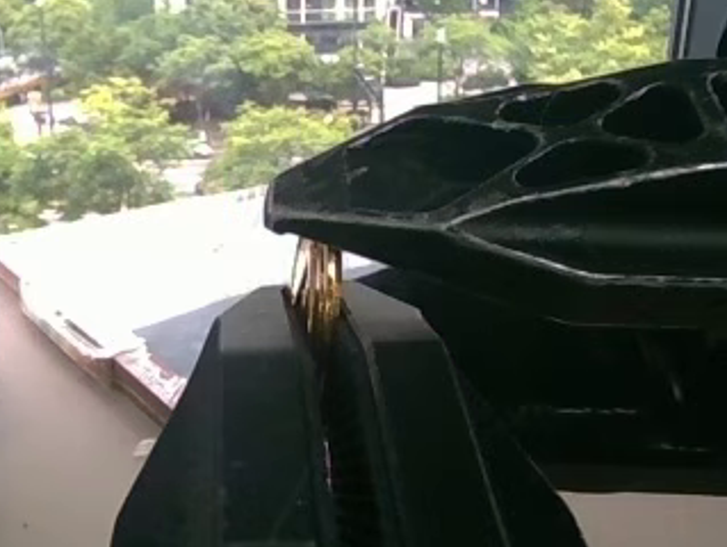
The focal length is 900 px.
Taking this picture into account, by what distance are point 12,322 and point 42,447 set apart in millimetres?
122

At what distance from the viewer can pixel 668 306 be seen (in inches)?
3.09

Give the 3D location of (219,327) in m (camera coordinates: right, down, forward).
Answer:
(-0.013, 0.005, 0.079)

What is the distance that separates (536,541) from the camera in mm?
63

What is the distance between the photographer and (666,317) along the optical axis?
7.9cm

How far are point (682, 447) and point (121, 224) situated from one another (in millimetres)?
499

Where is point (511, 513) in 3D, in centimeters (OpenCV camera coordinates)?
(1.0, 1.7, 6.4)

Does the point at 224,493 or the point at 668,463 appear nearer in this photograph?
the point at 224,493

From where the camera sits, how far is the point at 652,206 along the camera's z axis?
0.260 feet

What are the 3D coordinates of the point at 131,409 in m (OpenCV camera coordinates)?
(-0.101, 0.059, 0.384)

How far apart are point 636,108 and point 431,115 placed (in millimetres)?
19

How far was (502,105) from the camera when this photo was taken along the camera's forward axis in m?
0.092

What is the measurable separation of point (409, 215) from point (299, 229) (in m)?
0.010

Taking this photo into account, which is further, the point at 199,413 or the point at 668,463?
the point at 668,463

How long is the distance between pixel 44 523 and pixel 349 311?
271mm

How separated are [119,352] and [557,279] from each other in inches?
13.74

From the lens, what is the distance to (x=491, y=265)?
7.8 centimetres

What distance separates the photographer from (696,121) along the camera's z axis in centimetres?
8.6

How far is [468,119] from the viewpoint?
0.299 feet

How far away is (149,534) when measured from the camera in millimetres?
61
